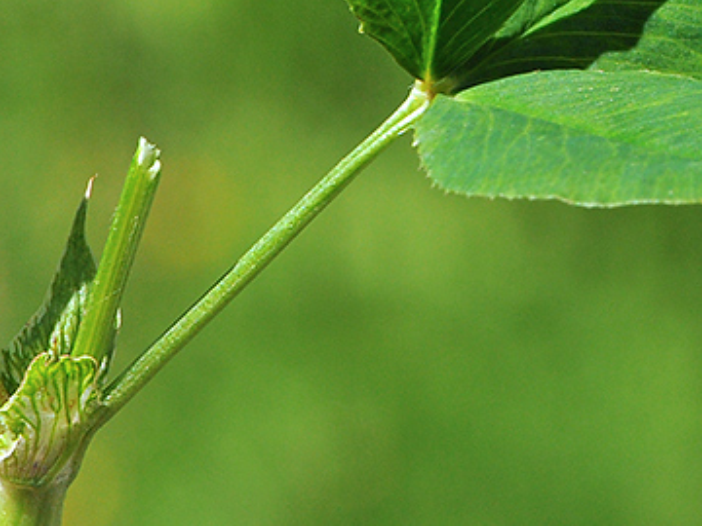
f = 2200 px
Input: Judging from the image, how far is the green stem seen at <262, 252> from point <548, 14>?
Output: 0.03 meters
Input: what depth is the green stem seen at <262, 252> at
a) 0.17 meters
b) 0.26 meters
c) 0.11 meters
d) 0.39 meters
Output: c) 0.11 meters
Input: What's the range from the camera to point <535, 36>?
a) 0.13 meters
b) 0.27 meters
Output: a) 0.13 meters
